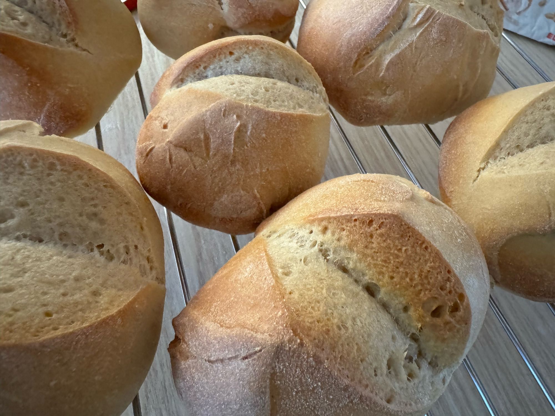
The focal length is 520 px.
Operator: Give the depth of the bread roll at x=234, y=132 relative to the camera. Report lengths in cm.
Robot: roughly 22 cm
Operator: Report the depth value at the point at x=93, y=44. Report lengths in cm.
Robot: roughly 26 cm
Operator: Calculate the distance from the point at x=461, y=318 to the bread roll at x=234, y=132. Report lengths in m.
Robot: roughly 0.12 m
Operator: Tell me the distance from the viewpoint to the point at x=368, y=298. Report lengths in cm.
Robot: roughly 20 cm
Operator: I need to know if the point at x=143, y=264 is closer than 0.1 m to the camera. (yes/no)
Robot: no
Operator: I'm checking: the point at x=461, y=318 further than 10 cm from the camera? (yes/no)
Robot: yes
